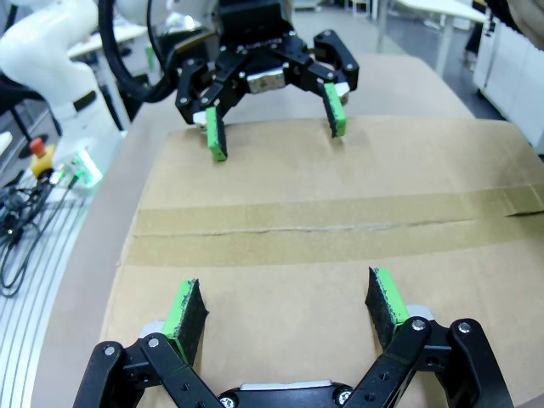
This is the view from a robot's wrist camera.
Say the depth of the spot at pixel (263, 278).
17.6 cm
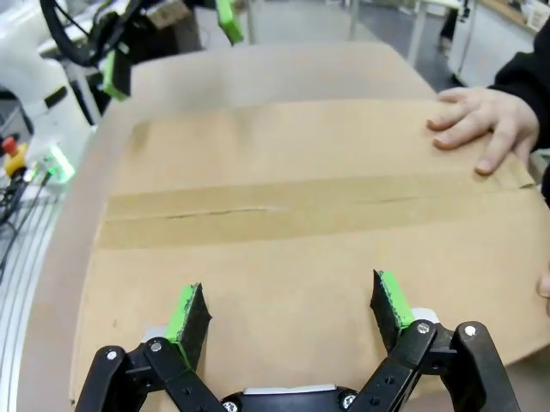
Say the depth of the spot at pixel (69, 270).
32.6 cm
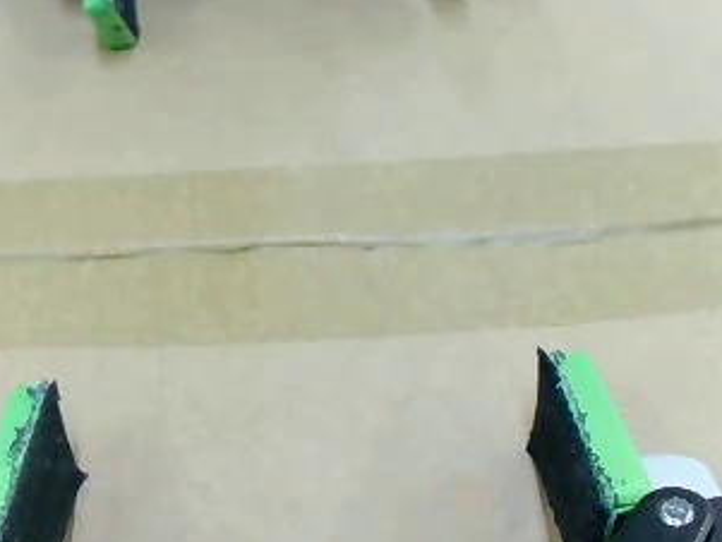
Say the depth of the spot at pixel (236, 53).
28.9 cm
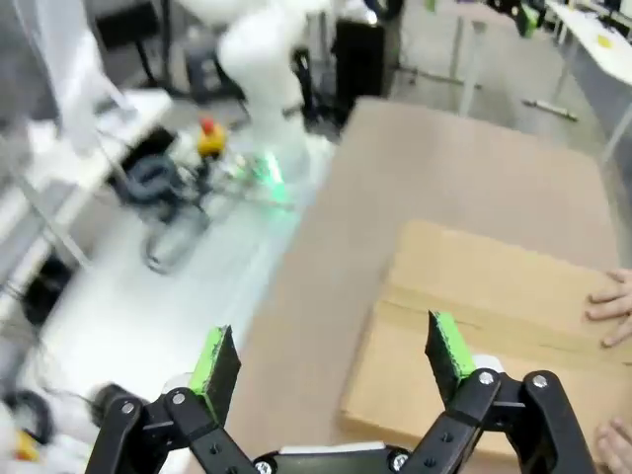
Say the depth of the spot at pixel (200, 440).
8.0 cm
